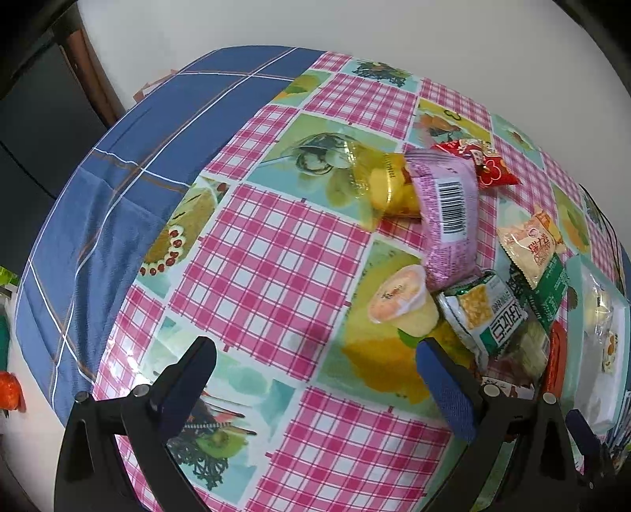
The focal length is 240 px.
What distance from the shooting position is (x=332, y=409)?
0.147 m

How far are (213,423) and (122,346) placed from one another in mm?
105

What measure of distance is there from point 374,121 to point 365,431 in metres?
0.302

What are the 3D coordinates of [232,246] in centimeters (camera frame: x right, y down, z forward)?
(-6.5, -1.9, 18.6)

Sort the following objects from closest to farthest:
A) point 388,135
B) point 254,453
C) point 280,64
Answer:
point 254,453 → point 388,135 → point 280,64

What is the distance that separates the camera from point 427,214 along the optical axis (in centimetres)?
14.0

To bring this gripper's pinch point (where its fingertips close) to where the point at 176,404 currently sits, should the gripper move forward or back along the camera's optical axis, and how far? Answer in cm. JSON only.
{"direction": "back", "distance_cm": 6.6}

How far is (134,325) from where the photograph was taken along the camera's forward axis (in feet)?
0.527

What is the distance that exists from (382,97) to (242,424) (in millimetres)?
389

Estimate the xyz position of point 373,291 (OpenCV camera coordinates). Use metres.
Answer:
(0.044, 0.015, 0.175)

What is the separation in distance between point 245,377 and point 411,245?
16.4 cm

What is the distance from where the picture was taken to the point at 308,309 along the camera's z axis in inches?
6.70

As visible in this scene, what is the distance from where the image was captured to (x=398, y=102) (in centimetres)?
25.3

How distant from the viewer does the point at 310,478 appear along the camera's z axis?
0.126 metres

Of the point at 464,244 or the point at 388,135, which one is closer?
the point at 464,244

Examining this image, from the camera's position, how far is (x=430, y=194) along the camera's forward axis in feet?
0.431

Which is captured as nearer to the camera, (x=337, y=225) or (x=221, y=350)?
(x=221, y=350)

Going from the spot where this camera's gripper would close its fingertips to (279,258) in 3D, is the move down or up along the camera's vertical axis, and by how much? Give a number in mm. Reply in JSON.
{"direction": "up", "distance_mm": 44}

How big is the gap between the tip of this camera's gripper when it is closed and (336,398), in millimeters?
59

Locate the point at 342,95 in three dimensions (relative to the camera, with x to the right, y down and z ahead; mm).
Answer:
(37, -228, 253)

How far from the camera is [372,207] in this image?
0.573ft

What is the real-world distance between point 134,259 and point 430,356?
0.787 ft

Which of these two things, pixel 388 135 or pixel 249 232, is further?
pixel 388 135

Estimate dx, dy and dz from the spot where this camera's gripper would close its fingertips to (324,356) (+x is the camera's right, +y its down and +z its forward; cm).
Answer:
(0.7, 2.4, 2.9)

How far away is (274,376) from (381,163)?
171 millimetres

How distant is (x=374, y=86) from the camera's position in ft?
0.873

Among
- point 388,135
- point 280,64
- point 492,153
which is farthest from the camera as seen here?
point 280,64
